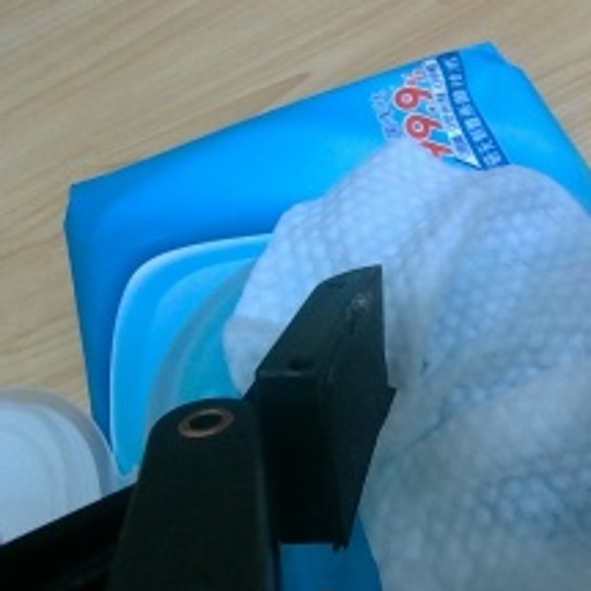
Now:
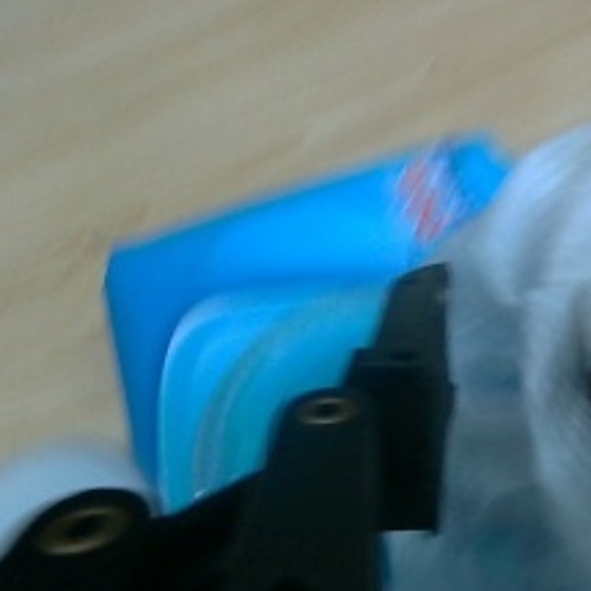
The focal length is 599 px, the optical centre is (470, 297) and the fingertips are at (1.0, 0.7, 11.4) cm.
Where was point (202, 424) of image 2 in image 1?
[156, 381]
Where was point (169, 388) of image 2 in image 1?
[120, 345]
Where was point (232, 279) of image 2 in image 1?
[189, 220]
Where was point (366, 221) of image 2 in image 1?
[351, 144]
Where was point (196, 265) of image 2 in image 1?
[151, 204]
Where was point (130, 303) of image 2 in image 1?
[87, 246]
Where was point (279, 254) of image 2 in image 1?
[246, 188]
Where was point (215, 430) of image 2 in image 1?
[171, 387]
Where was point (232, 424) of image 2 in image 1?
[189, 381]
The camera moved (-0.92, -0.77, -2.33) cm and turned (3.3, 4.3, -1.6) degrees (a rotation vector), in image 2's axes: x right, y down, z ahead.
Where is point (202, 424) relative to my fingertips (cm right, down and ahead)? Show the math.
Same point in image 1: (156, 381)
Lens distortion: small
Without the rotation = (156, 381) rotated by (-3.3, -4.3, 1.6) degrees = (90, 411)
Disparity in x = 90 − 202 = -112 px
Pixels from centre = 90 − 470 = -380 px
Depth = (focal length × move right − pixels from centre × move ahead) / disparity = (599 × (-0.92) − (-380) × (-2.33)) / (-112) = (-551.08 − 885.4) / (-112) = -1436.48 / (-112) = 12.8 cm
Right of the camera = (x − centre x) × depth / focal length = (202 − 470) × 12.8 / 599 = -5.7 cm
Down from the camera = (y − centre y) × depth / focal length = (424 − 297) × 12.8 / 599 = 2.7 cm
From the fingertips = (right, down, depth) − fingertips = (-5.7, 2.7, 12.8) − (1.0, 0.7, 11.4) = (-6.7, 2.0, 1.4) cm
Between the fingers? no
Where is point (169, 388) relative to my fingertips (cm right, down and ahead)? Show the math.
Same point in image 1: (120, 345)
Lens distortion: small
Without the rotation = (120, 345) rotated by (-3.3, -4.3, 1.6) degrees = (53, 372)
Disparity in x = 53 − 169 = -116 px
Pixels from centre = 53 − 470 = -417 px
Depth = (focal length × move right − pixels from centre × move ahead) / disparity = (599 × (-0.92) − (-417) × (-2.33)) / (-116) = (-551.08 − 971.61) / (-116) = -1522.69 / (-116) = 13.1 cm
Right of the camera = (x − centre x) × depth / focal length = (169 − 470) × 13.1 / 599 = -6.6 cm
Down from the camera = (y − centre y) × depth / focal length = (388 − 297) × 13.1 / 599 = 2.0 cm
From the fingertips = (right, down, depth) − fingertips = (-6.6, 2.0, 13.1) − (1.0, 0.7, 11.4) = (-7.6, 1.3, 1.7) cm
Between the fingers? no
